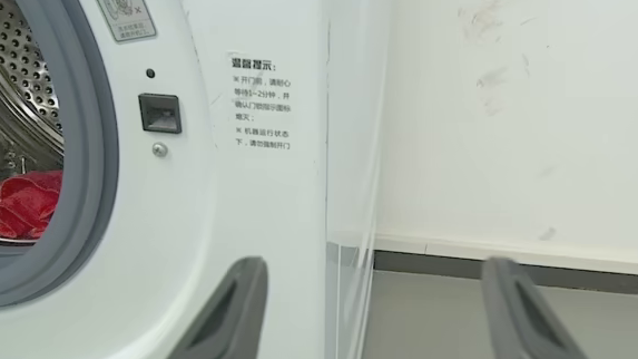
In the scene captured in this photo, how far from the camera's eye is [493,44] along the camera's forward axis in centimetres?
83.7

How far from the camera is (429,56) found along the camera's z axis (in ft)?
2.840

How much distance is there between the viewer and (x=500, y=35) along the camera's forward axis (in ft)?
2.721

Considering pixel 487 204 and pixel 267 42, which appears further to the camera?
pixel 487 204

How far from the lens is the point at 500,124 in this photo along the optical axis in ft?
2.880

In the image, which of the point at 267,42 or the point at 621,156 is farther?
the point at 621,156

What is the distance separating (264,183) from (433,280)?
2.448 feet

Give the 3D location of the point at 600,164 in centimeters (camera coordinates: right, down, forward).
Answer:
(45.8, -2.7, 86.4)

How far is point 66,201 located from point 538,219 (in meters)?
0.777

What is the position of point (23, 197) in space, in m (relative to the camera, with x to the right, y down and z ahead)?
(-0.272, 0.018, 0.530)

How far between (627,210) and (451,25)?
42.5 centimetres

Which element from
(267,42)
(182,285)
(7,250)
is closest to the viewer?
(267,42)

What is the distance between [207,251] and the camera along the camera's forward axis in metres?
0.344

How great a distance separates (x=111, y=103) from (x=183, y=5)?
0.087m

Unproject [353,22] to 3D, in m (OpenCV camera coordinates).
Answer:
(0.023, -0.101, 0.368)

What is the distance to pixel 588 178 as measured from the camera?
34.51 inches

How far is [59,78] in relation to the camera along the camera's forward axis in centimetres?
33.2

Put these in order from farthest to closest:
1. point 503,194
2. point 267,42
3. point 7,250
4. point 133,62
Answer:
1. point 503,194
2. point 7,250
3. point 133,62
4. point 267,42

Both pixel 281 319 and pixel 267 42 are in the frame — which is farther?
pixel 281 319

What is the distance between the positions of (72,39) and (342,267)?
0.743 ft

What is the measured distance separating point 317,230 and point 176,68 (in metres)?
0.119

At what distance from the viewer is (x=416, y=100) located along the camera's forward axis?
89.6 centimetres

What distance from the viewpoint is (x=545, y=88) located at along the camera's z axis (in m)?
0.842
